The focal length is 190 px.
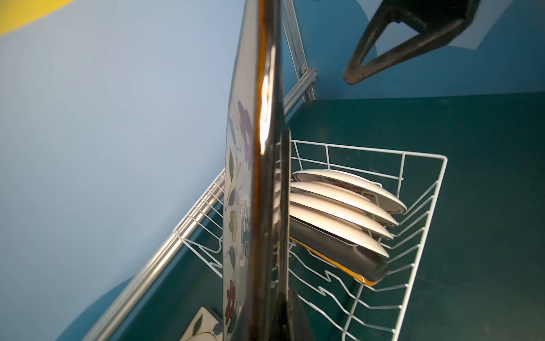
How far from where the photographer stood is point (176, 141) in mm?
482

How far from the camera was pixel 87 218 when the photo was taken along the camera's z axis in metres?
0.39

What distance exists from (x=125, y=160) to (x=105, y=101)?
110mm

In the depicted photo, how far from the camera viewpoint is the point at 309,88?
766 millimetres

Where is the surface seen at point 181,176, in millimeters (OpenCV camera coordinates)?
(-233, -31, 510)

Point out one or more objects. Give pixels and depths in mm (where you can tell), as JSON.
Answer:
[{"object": "white wire dish rack", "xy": [424, 182]}, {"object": "flowered plate", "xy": [200, 327], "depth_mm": 393}, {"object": "rounded-square plate", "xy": [239, 207]}]

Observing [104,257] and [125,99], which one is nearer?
[125,99]

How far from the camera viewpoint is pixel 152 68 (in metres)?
0.41

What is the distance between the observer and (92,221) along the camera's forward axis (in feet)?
1.30

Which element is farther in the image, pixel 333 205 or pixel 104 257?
pixel 104 257

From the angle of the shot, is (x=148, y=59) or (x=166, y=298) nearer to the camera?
(x=148, y=59)

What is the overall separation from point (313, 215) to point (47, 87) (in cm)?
46.8

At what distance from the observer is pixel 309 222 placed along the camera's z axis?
236 millimetres

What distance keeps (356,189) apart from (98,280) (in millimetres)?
568

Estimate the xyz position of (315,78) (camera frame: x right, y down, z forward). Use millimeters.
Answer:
(181, -398, 733)

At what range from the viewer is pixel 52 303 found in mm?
381

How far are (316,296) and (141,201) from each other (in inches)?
17.18

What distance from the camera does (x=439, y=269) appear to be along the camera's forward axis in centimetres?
30.6
